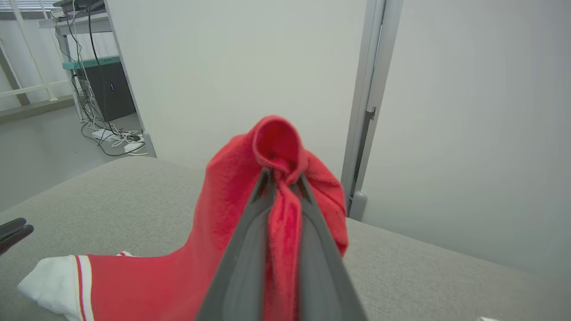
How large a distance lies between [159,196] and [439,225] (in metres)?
0.713

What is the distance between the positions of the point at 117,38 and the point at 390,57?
0.929 metres

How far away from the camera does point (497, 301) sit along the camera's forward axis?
0.927ft

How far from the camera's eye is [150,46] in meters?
0.760

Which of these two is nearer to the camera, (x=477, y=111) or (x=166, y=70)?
(x=477, y=111)

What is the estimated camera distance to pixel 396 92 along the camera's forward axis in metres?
0.512

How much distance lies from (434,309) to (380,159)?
38.4cm

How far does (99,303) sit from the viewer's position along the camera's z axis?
24.1cm

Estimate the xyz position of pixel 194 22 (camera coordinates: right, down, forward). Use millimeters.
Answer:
(-278, -421, 661)

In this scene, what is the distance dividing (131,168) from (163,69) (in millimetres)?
422

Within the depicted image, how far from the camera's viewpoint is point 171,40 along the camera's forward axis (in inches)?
28.60

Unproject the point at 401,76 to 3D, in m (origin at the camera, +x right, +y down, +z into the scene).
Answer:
(0.266, -0.188, 0.494)

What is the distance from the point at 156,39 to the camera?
2.426ft

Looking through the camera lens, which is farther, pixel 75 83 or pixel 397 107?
pixel 75 83

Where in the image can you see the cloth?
(200,267)

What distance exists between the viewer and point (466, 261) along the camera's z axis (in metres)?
0.349

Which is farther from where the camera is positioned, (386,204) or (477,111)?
(386,204)

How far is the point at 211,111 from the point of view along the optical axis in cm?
78.7
